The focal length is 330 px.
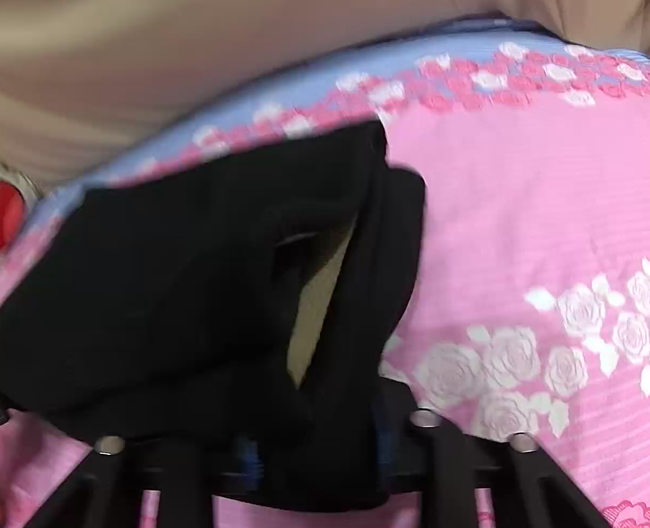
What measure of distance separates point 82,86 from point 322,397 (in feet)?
1.678

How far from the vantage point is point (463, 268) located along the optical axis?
0.145m

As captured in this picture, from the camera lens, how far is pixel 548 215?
0.482 feet

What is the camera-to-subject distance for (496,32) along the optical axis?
31.9cm

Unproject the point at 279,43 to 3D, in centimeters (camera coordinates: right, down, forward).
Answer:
(-5.3, -26.8, 33.7)

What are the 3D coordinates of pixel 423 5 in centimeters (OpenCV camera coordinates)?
(11.9, -30.9, 29.5)

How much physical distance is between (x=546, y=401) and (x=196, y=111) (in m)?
0.533

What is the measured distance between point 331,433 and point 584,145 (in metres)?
0.242

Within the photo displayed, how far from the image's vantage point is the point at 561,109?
207 millimetres

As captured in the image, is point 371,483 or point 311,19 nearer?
point 371,483

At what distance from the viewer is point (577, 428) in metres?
0.082

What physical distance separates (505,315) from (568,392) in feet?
0.138

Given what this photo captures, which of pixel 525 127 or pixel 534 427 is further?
pixel 525 127

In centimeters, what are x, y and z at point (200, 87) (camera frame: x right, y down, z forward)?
(-17.0, -24.5, 39.2)

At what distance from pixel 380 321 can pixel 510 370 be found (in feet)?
0.178

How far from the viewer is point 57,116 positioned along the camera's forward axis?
1.279 ft

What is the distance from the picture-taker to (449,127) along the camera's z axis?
0.748ft

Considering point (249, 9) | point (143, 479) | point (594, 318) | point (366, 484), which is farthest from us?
point (249, 9)

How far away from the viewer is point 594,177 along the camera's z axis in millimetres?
152

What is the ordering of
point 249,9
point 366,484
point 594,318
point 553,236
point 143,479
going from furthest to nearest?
point 249,9 → point 553,236 → point 594,318 → point 366,484 → point 143,479

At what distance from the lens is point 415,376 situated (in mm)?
119

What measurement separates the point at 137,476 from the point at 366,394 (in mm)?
72

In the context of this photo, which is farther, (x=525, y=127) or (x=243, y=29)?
(x=243, y=29)
